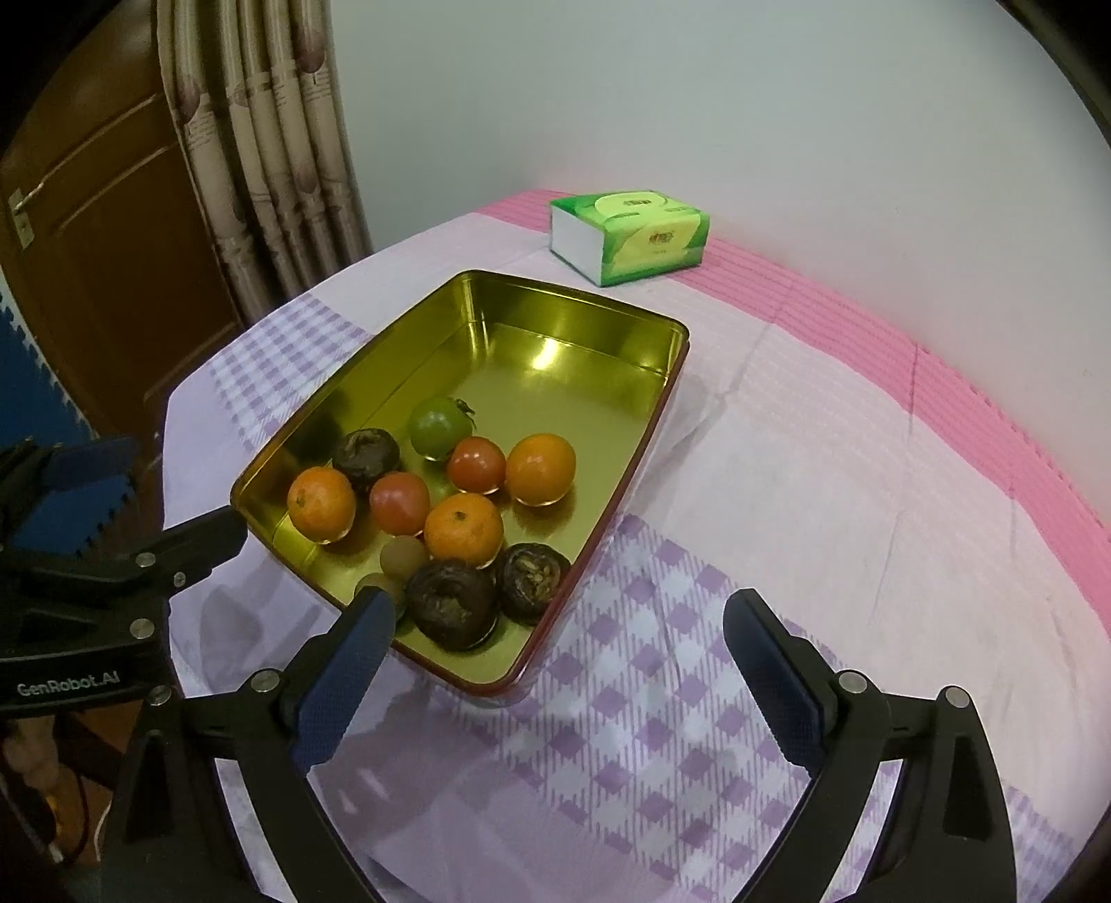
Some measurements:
Pushing the gold metal tray at column 584, row 368 to the lilac checked cloth at column 642, row 738 moves it, in depth from the camera, closer
Vertical direction of the gold metal tray at column 584, row 368 from the lilac checked cloth at column 642, row 738 in the frame: up
The green tomato at column 441, row 424, as compared with the green tissue box at column 619, row 236, is found further to the left in the image.
Sliding the lilac checked cloth at column 642, row 738 over to the green tissue box at column 619, row 236 would move it in the image in this vertical direction: up.
direction to move the green tomato at column 441, row 424 to reach the lilac checked cloth at column 642, row 738, left or right: right
toward the green tissue box at column 619, row 236, the camera-relative depth direction for the green tomato at column 441, row 424: farther
The way the green tissue box at column 619, row 236 must go, vertically in the frame, to land at the green tomato at column 441, row 424 is down.
